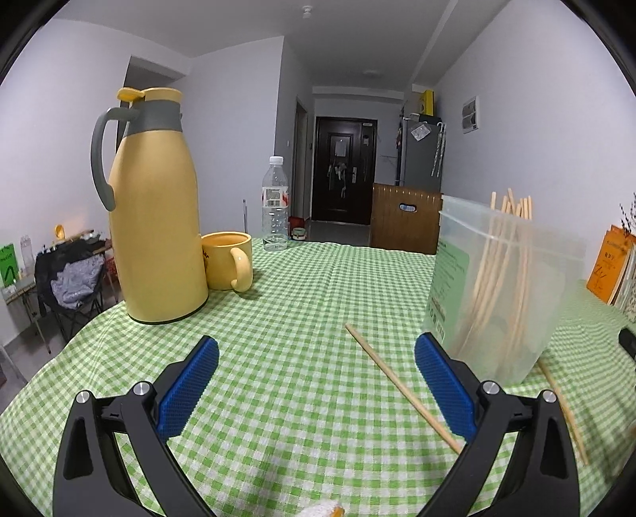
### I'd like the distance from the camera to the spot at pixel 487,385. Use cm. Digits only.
6.1

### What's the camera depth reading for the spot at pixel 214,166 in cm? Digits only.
257.2

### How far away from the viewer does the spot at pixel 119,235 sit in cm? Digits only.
23.0

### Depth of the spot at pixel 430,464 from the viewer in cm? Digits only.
12.9

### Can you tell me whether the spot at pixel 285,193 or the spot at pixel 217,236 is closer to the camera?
spot at pixel 217,236

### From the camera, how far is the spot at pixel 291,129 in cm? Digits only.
290.6

